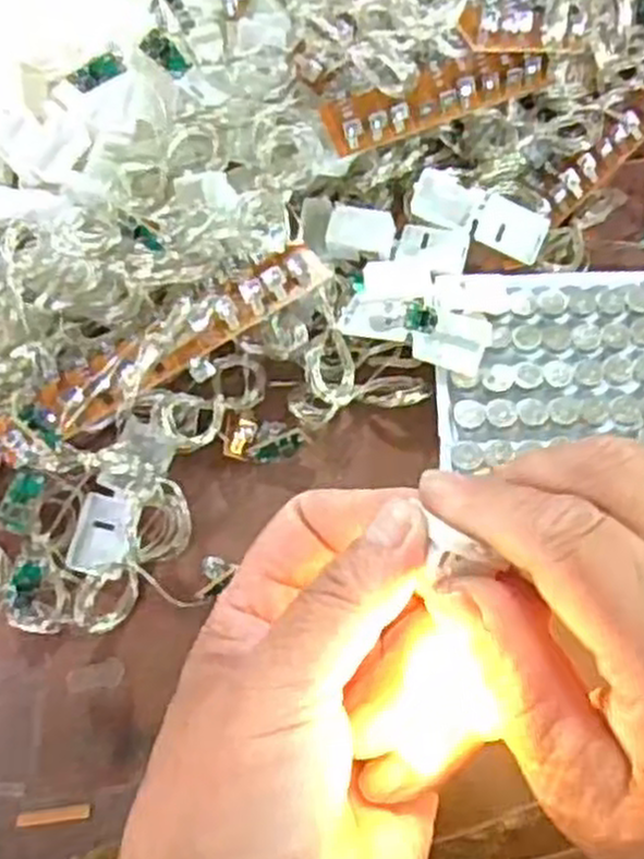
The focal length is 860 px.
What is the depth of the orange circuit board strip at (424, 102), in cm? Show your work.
Edge pixels: (326, 134), (549, 58)
Actual size ~ 9.2 cm
Size in the image = sqrt((549 - 326)**2 + (134 - 58)**2) = 236 px
Distance from the camera = focal length * actual size / size in the image = 860 * 9.2 / 236 = 33.5 cm
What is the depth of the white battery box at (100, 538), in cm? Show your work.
Edge pixels: (117, 493), (92, 575)
Actual size ~ 3.0 cm
Size in the image = sqrt((117 - 92)**2 + (575 - 493)**2) = 86 px
Distance from the camera = focal length * actual size / size in the image = 860 * 3.0 / 86 = 30.0 cm
